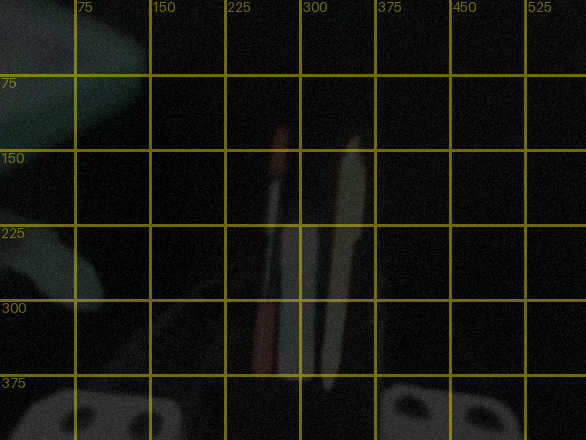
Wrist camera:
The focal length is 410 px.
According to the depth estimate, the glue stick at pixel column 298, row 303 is 223 mm from the camera.
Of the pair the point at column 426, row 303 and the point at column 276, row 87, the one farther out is the point at column 276, row 87.
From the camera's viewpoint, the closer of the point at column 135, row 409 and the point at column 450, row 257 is the point at column 135, row 409.
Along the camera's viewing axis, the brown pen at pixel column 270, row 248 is 230 mm out.
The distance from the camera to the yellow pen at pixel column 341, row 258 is 234 mm.
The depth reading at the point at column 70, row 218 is 223 mm.
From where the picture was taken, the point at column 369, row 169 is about 245 mm away.
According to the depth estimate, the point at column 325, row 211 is 241 mm from the camera.
